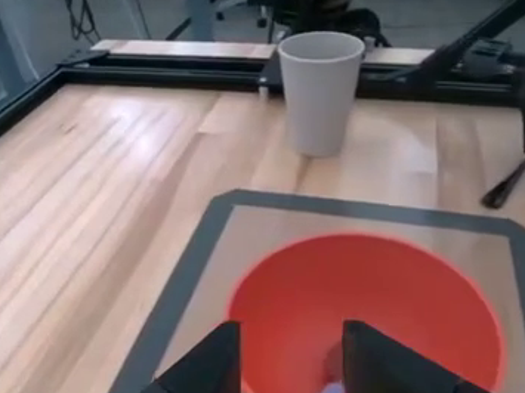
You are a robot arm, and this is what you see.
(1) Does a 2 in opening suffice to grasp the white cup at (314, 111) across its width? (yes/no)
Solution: no
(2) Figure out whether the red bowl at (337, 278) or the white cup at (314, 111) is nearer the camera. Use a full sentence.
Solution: Depth-wise, of the white cup at (314, 111) and the red bowl at (337, 278), the nearer is the red bowl.
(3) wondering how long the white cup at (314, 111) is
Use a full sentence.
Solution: Measured along its longest side, the white cup at (314, 111) is about 12.6 cm.
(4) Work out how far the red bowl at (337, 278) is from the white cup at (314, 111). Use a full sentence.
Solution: The actual distance between the red bowl at (337, 278) and the white cup at (314, 111) is close to 22.7 cm.
